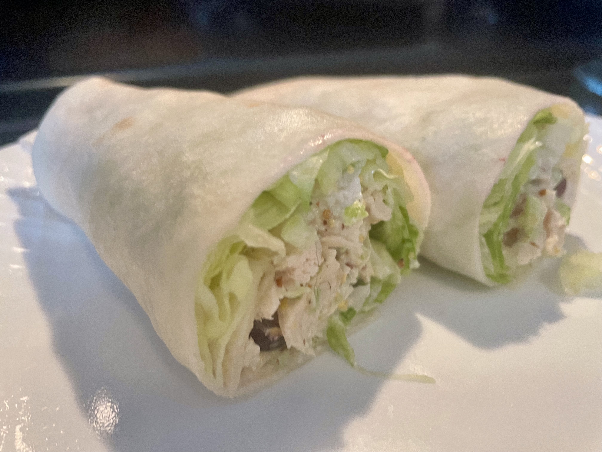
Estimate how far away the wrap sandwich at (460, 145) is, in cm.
15.0
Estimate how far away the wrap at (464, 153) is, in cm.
15.0
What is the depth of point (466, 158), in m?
0.125
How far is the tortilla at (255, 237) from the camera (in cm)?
14.5
